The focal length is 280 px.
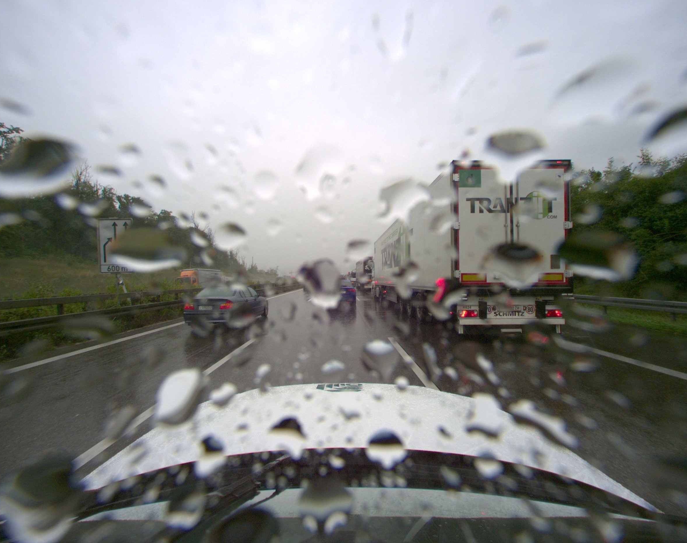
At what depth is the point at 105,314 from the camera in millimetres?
8297

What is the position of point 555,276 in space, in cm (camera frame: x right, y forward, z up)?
(453, 614, -12)

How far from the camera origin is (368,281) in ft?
102

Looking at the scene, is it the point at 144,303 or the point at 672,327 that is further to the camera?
the point at 144,303

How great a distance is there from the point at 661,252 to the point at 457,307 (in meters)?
11.1

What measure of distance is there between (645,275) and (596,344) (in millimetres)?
8736

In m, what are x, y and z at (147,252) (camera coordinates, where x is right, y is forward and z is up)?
(-7.54, 10.61, 0.70)

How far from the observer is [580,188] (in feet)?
19.9

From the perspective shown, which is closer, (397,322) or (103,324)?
(397,322)

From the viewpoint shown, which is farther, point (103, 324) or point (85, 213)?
point (85, 213)

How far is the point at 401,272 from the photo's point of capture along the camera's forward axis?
11310 millimetres

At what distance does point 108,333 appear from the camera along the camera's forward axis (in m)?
8.19

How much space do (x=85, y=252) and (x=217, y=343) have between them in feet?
21.7

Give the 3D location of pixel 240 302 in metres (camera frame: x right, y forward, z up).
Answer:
(-2.94, 7.93, -0.88)

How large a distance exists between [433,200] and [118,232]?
36.0 feet

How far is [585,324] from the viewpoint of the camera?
19.3ft

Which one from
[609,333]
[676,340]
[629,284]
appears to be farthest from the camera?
[629,284]

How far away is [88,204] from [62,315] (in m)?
3.96

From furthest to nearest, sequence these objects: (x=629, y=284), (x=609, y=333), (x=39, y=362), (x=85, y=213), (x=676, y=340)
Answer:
(x=629, y=284)
(x=85, y=213)
(x=676, y=340)
(x=39, y=362)
(x=609, y=333)

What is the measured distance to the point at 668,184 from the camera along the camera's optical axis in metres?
11.8

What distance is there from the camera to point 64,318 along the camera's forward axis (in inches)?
280

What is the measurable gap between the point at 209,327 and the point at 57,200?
7.23m

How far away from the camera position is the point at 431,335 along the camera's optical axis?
21.0 ft
